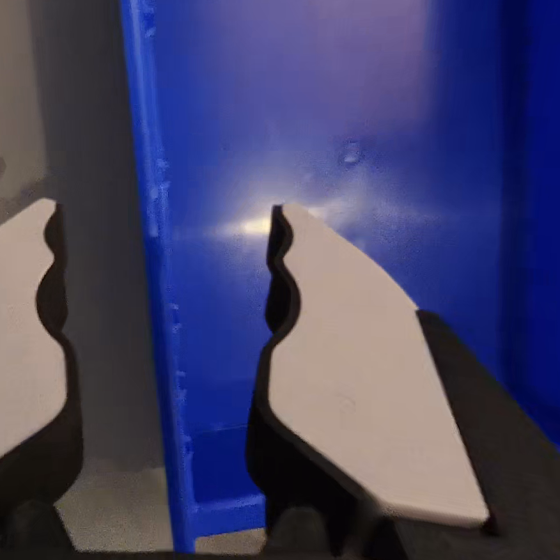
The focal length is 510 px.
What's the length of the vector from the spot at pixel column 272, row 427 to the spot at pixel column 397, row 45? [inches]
8.9 inches.
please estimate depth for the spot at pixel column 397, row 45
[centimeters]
25.1 centimeters.
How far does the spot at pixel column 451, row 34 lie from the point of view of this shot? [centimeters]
25.8 centimeters.
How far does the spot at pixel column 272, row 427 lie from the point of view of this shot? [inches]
2.9 inches.
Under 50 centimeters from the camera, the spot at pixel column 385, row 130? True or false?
True.
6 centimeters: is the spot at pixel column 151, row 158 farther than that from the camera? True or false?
True.
